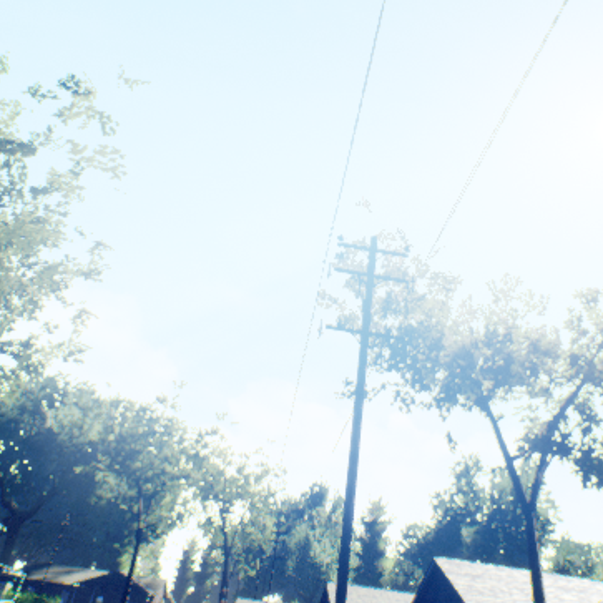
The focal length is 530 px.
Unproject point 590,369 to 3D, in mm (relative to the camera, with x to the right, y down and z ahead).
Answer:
(11440, 2443, 20653)

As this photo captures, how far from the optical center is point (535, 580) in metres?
19.4

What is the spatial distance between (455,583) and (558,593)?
531 centimetres

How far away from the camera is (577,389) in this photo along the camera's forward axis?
2211 centimetres

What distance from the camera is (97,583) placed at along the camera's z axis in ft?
282

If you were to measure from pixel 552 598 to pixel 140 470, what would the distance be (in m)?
48.7

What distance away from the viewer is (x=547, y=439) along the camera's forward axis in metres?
21.5

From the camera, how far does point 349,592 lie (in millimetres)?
53815

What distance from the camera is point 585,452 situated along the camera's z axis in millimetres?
19327

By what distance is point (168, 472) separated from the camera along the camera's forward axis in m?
64.8

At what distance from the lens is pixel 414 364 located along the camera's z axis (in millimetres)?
21404

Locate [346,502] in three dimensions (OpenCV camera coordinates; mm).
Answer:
(1047, 4010, 12030)

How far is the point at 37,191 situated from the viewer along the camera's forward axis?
75.9 feet

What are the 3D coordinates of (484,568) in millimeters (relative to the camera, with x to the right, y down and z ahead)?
(9680, 13278, 29524)
